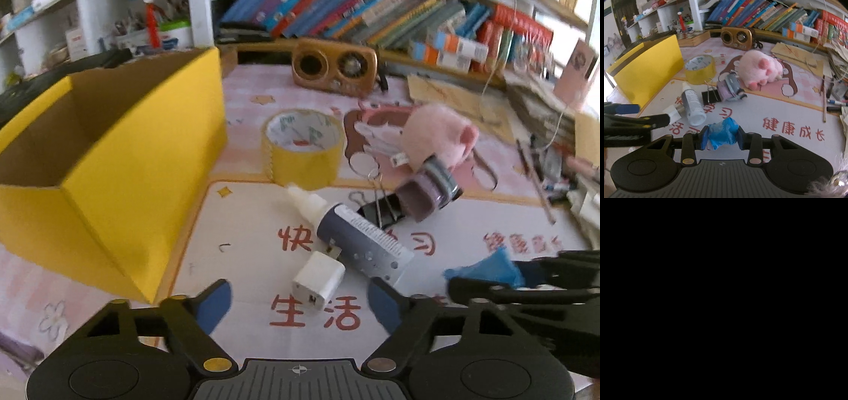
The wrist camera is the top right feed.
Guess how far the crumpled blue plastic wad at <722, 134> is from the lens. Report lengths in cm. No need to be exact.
Somewhere near 12 centimeters.
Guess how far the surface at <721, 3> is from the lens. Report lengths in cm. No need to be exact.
Somewhere near 46 centimeters.
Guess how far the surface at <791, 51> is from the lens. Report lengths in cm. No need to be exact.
Somewhere near 36 centimeters.
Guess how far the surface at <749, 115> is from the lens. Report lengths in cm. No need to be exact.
Somewhere near 21 centimeters.
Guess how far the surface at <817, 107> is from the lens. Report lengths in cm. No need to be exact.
Somewhere near 19 centimeters.
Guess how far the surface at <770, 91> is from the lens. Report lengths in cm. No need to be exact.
Somewhere near 24 centimeters.
